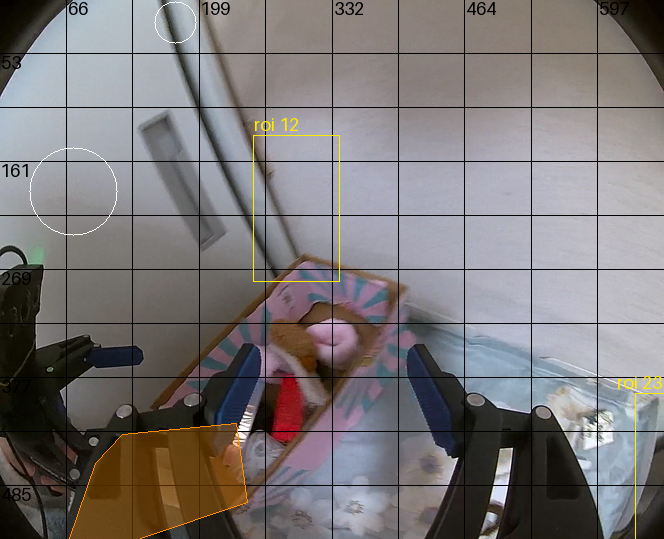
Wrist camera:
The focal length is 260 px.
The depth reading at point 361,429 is 247 millimetres.
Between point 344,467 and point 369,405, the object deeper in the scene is point 369,405.
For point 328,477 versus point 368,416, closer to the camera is point 328,477.
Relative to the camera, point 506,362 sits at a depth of 242 millimetres.
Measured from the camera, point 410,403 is 252 millimetres away.
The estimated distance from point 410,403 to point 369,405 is 47 millimetres.
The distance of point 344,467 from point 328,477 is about 21 millimetres.
